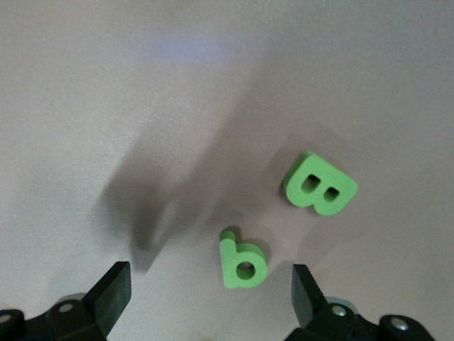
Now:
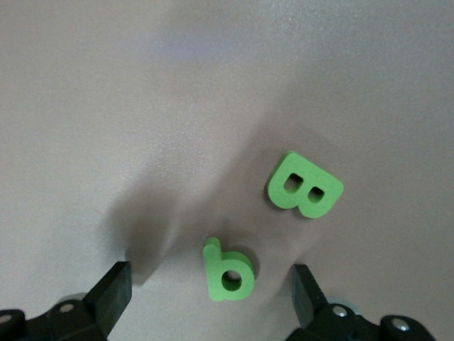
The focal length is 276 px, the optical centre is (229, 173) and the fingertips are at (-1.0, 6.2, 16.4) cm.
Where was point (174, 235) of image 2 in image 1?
[182, 225]
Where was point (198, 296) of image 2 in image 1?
[210, 281]
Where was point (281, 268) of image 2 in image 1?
[293, 260]
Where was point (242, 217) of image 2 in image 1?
[256, 212]
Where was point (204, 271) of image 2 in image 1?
[219, 262]
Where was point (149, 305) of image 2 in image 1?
[152, 287]
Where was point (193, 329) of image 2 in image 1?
[205, 310]
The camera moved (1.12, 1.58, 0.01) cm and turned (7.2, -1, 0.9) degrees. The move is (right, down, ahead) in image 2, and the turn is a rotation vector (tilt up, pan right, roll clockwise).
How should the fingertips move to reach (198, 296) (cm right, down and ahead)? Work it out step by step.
Same point in image 1: (210, 281)
Lens distortion: small
With the camera's turn undone = (210, 281) rotated by (-7.2, 1, -0.9) degrees = (216, 323)
Shift in y = 323 - 296 = 27 px
Pixels from centre = 323 - 173 = 150 px
Depth = (focal length * move down - pixels from centre * move ahead) / shift = (276 * 1.58 - 150 * 0.01) / 27 = (436.08 - 1.5) / 27 = 434.58 / 27 = 16.1 cm
Right of the camera = (x - centre x) * depth / focal length = (198 - 229) * 16.1 / 276 = -1.8 cm
Down from the camera = (y - centre y) * depth / focal length = (296 - 173) * 16.1 / 276 = 7.2 cm
From the fingertips = (right, down, depth) - fingertips = (-1.8, 7.2, 16.1) - (-1.0, 6.2, 16.4) = (-0.8, 1.0, -0.3) cm
Between the fingers? yes
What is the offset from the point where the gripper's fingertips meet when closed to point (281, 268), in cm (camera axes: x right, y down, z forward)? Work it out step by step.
Same point in image 1: (293, 260)
Lens distortion: small
With the camera's turn undone = (293, 260) rotated by (-7.2, 1, -0.9) degrees = (303, 299)
Shift in y = 299 - 268 = 31 px
Pixels from centre = 299 - 173 = 126 px
Depth = (focal length * move down - pixels from centre * move ahead) / shift = (276 * 1.58 - 126 * 0.01) / 31 = (436.08 - 1.26) / 31 = 434.82 / 31 = 14.0 cm
Right of the camera = (x - centre x) * depth / focal length = (281 - 229) * 14.0 / 276 = 2.6 cm
Down from the camera = (y - centre y) * depth / focal length = (268 - 173) * 14.0 / 276 = 4.8 cm
From the fingertips = (right, down, depth) - fingertips = (2.6, 4.8, 14.0) - (-1.0, 6.2, 16.4) = (3.6, -1.4, -2.4) cm
Between the fingers? maybe
